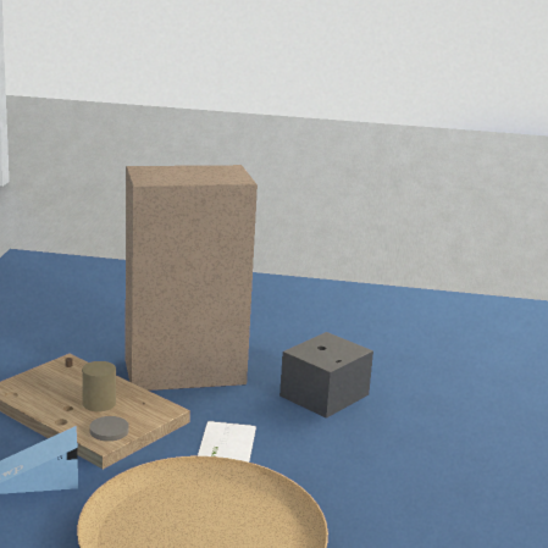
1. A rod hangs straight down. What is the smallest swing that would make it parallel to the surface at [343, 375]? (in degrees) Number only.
0
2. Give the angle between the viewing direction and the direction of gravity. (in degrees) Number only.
69
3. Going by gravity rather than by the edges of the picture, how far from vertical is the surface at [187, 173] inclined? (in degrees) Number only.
90
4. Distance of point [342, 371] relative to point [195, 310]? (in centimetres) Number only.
18.1
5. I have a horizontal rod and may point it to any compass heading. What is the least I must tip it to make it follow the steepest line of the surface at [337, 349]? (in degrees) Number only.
0
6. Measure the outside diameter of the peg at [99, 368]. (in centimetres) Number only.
3.7
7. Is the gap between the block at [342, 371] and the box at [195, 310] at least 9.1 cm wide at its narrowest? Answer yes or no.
no
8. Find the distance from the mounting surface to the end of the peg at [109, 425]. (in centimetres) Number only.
0.6
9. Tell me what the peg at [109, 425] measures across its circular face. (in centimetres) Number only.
4.1
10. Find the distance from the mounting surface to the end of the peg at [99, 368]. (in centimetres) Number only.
4.3
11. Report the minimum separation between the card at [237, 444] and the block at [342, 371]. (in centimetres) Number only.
7.4
